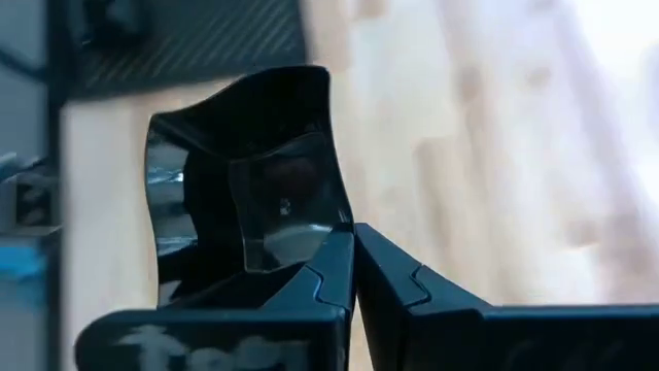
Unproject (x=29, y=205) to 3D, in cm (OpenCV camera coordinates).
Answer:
(-23.6, 1.7, 26.2)

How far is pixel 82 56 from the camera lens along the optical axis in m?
0.320

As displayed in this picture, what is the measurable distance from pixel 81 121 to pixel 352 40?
10.47 inches

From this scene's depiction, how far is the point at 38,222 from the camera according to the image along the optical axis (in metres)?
0.267

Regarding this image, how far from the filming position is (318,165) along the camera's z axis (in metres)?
0.133

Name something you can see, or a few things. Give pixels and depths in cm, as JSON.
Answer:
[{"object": "small black plate", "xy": [247, 186], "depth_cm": 14.4}]

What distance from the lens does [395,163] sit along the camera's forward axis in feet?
0.979

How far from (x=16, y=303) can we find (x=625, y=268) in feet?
1.690

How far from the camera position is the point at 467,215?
0.289 metres

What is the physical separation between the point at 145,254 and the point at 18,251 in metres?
0.098

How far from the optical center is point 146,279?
286 mm

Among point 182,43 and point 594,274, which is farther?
point 182,43

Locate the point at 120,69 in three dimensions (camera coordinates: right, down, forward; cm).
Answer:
(-19.7, -10.9, 31.7)

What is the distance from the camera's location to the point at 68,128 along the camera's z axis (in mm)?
311

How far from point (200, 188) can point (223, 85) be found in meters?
0.198

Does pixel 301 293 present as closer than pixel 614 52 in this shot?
Yes

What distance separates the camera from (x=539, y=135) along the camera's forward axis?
30.0 centimetres

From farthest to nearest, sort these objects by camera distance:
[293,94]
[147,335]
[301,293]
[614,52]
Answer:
[614,52] > [293,94] > [301,293] > [147,335]
